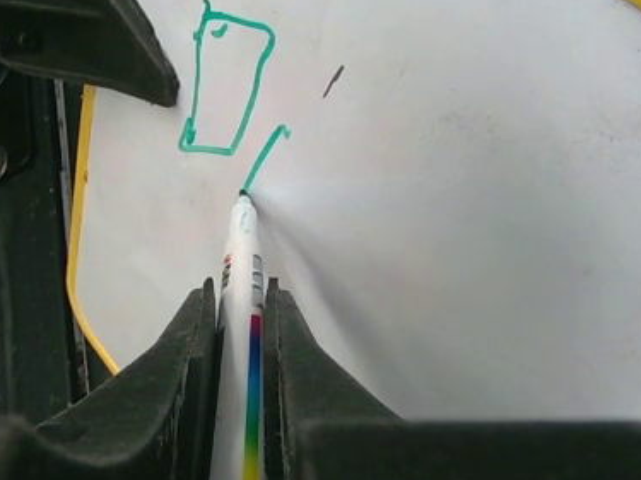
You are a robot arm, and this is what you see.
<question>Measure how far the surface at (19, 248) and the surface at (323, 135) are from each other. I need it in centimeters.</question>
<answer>34.9 centimeters</answer>
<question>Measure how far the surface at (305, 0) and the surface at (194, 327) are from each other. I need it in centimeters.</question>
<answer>8.4 centimeters</answer>
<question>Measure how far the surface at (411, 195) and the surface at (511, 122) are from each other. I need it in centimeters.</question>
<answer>3.2 centimeters</answer>
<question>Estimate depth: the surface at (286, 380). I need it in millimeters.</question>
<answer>96 millimeters</answer>
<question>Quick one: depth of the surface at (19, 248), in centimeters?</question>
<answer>44.8 centimeters</answer>
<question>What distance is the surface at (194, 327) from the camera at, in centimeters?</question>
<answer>11.9 centimeters</answer>
